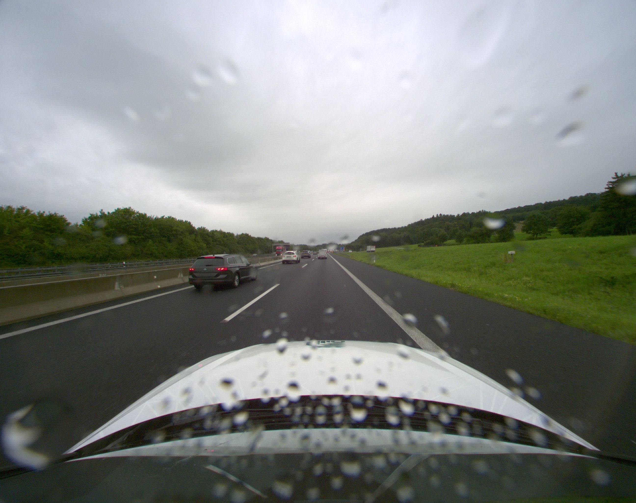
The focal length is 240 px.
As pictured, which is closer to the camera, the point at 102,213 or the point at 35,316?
the point at 35,316

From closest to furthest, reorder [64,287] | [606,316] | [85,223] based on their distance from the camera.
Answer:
1. [606,316]
2. [64,287]
3. [85,223]

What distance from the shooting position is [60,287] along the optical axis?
6.57m

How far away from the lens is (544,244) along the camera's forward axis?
611 inches

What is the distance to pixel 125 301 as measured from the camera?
767cm

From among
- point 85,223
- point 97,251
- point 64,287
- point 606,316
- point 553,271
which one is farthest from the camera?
point 85,223

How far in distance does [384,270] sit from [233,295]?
12861 mm

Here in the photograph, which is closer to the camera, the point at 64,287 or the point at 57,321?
the point at 57,321

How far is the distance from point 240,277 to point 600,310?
11.7 meters

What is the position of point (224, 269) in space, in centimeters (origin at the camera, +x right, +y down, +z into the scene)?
(-383, 74, 929)

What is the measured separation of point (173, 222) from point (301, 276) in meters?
78.9

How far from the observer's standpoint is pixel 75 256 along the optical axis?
43.8 metres

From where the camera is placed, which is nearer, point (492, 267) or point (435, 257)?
point (492, 267)

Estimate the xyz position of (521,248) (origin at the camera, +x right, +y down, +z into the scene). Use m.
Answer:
(12.75, -0.10, 15.21)

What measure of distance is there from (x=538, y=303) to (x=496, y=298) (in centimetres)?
105

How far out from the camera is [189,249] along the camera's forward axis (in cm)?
7496

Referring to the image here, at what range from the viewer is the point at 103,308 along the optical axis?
682cm

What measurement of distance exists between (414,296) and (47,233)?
215ft

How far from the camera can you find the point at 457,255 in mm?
20277

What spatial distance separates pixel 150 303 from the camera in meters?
7.38

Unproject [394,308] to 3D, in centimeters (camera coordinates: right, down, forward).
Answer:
(185, 150, 616)

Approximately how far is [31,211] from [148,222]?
2062 centimetres

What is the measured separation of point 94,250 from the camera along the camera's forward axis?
47825 millimetres
